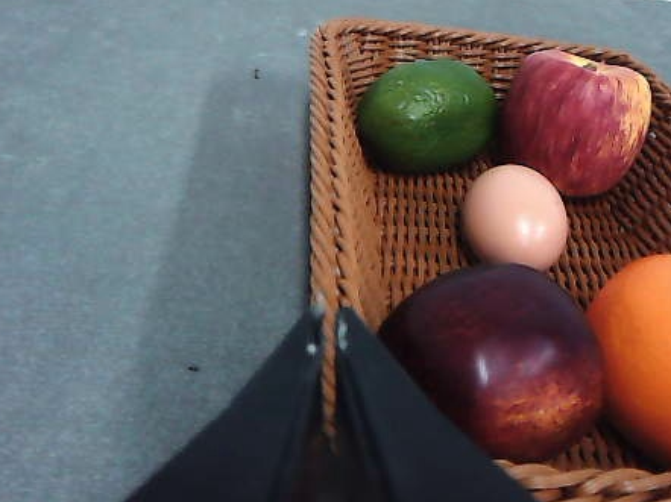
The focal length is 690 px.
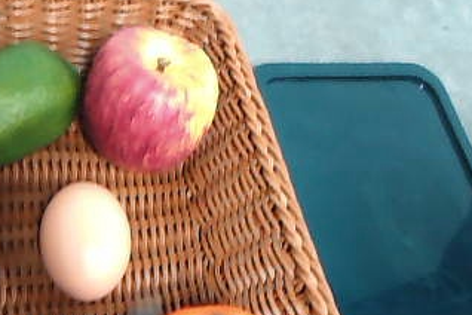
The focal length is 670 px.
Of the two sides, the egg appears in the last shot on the left.
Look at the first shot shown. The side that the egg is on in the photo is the right.
